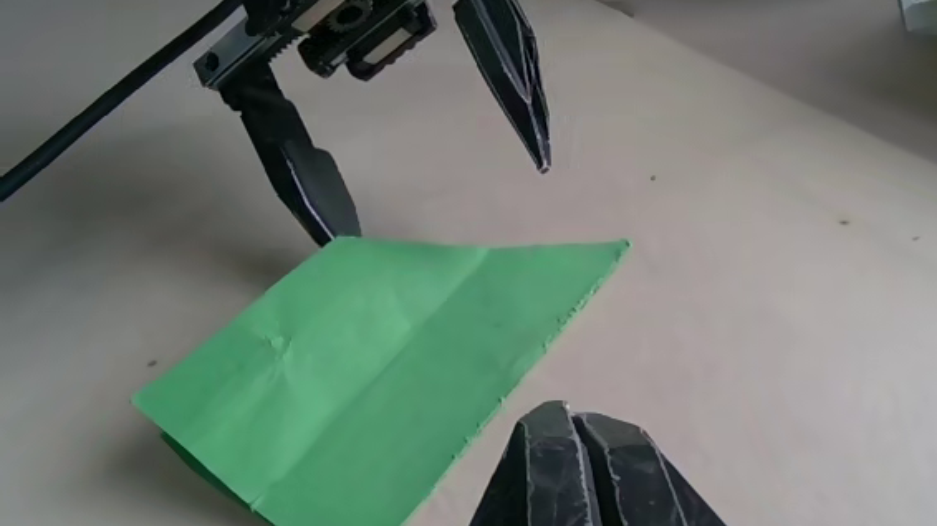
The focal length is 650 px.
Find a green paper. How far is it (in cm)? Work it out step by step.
Location: (336, 399)
Endpoints: (305, 262), (487, 418)
Size in pixels = √((487 − 305)² + (418 − 262)²) = 240 px
True size ≈ 6.8 cm
Depth = focal length × true size / size in pixels = 650 × 6.8 / 240 = 18.4 cm
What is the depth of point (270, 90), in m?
0.201
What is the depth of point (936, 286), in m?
0.205
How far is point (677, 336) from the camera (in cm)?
19.7
